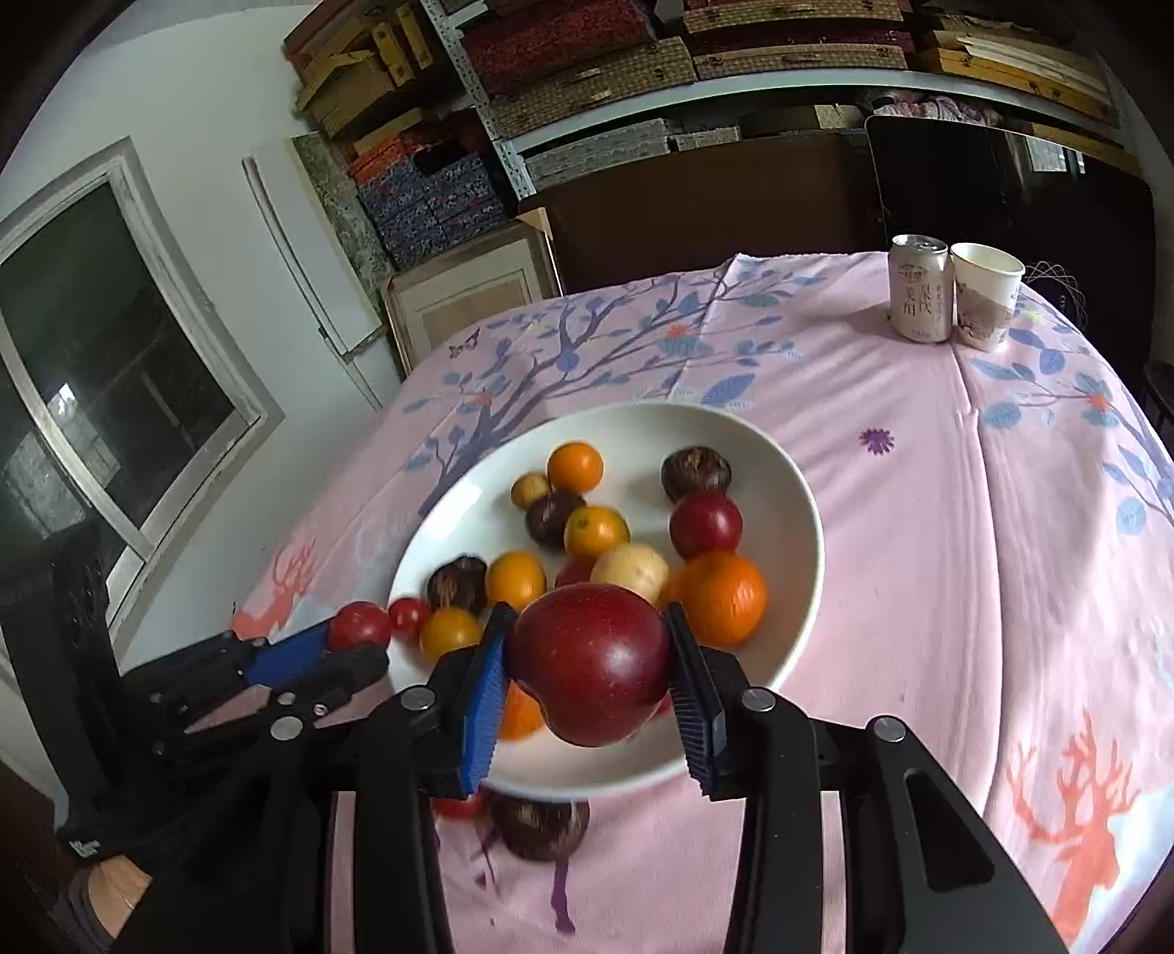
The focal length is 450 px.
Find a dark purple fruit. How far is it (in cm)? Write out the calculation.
Position in the image: (548, 514)
Edge pixels: (537, 543), (564, 490)
Apparent span = √((564 - 537)² + (543 - 490)²) = 59 px
Real span ≈ 3.7 cm
Depth = focal length · real span / apparent span = 450 · 3.7 / 59 = 28.2 cm
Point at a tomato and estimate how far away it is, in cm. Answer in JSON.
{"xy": [360, 621], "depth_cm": 17.0}
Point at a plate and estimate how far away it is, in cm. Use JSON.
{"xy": [475, 518], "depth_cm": 32.1}
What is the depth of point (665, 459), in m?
0.277
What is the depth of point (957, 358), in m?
0.277
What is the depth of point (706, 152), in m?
0.824
